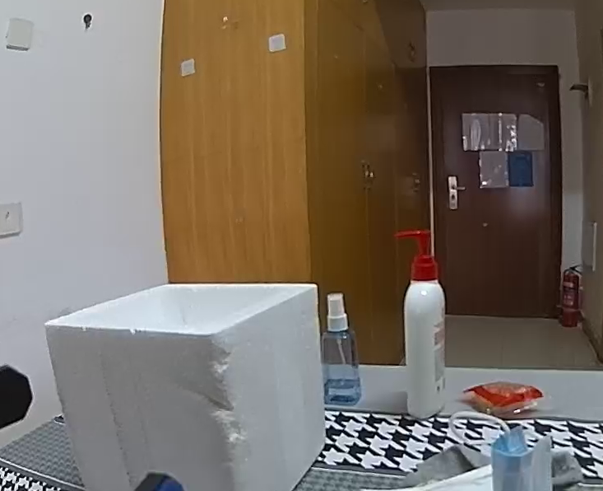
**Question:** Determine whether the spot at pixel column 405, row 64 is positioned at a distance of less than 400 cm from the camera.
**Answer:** yep

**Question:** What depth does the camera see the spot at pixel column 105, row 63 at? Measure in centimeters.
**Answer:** 156.7

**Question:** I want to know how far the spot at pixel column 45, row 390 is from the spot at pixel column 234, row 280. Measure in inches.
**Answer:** 30.1

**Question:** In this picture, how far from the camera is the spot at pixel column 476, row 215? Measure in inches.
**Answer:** 152.5

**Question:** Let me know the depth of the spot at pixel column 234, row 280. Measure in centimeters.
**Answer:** 179.6

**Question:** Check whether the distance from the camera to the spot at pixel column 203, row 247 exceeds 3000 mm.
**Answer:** nope

